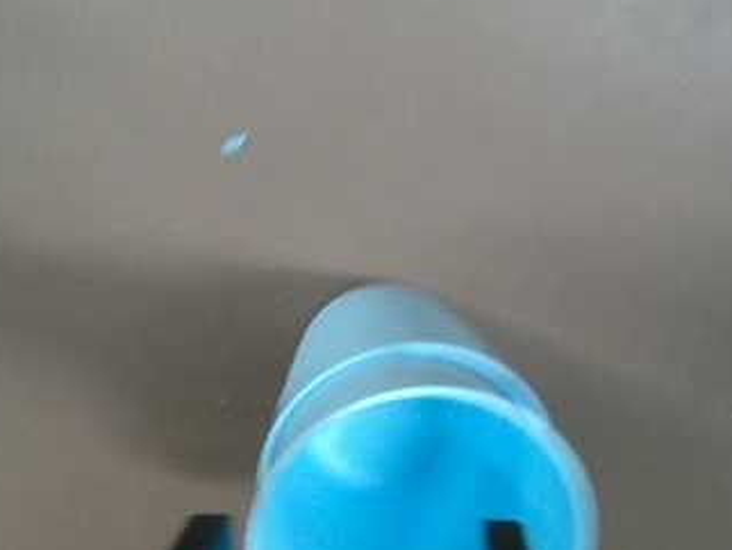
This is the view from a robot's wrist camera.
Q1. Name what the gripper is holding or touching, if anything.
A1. Apparently a light-blue cup

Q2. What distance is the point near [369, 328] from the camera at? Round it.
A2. It's 24 cm away.

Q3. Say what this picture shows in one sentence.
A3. A close, slightly blurry view looks down on light-blue cups, apparently nested together, on a plain brownish-grey surface.

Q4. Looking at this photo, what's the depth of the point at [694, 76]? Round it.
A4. Estimated at 28 cm.

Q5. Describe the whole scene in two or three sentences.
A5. What look like two stacked light-blue cups are at the bottom of the view, with the open end facing the camera and dark gripper tips at the lower edge. They are on a plain brownish-grey surface, with soft shadows to either side. A tiny pale-blue scrap lies on the surface toward the upper left.

